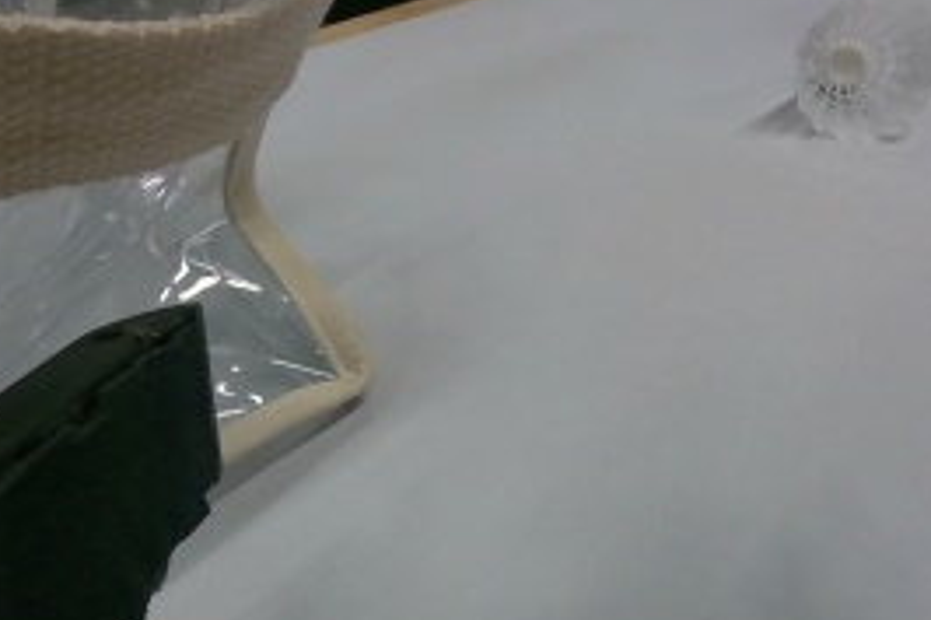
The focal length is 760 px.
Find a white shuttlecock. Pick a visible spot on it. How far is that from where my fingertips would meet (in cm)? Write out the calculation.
Where the fingertips would meet: at (583, 359), depth ~ 11.4 cm
White shuttlecock: at (869, 54), depth ~ 34.1 cm
Ahead = object depth - fingertip depth = 34.1 - 11.4 = 22.7 cm
Right of the fingertips ~ 14.9 cm
Down from the fingertips ~ -12.2 cm
Total distance = sqrt(ahead**2 + right**2 + down**2) = sqrt(22.7**2 + 14.9**2 + (-12.2)**2) = 29.8 cm
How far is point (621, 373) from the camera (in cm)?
22.4
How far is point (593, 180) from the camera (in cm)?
32.4
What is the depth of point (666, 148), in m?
0.348
